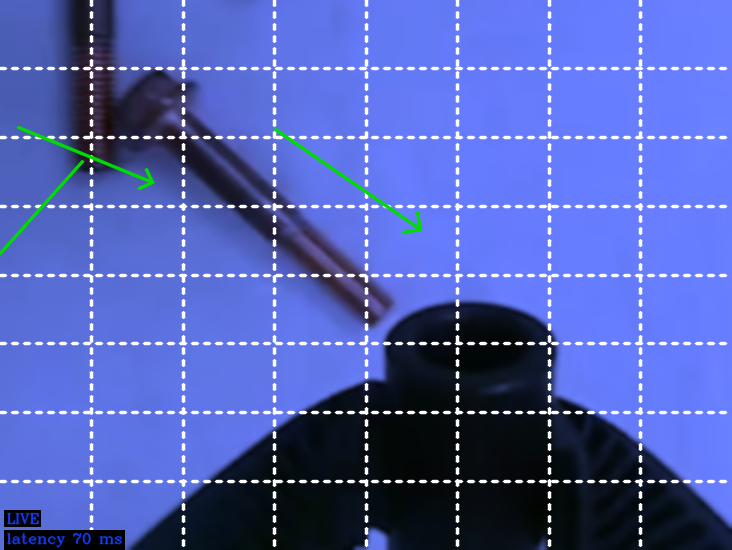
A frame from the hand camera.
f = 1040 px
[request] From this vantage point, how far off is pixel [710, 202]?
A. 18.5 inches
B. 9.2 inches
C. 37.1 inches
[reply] B.
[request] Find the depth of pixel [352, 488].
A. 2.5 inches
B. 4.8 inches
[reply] B.
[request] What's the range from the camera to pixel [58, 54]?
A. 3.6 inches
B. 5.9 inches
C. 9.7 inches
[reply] C.
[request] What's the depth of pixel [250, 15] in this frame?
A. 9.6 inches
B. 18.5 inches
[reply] A.
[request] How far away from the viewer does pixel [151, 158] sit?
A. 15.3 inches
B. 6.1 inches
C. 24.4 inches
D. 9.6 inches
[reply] D.
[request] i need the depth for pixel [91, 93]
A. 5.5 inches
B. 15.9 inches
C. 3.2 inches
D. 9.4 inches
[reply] D.
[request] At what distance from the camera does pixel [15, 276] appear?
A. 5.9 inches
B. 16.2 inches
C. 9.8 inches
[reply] C.
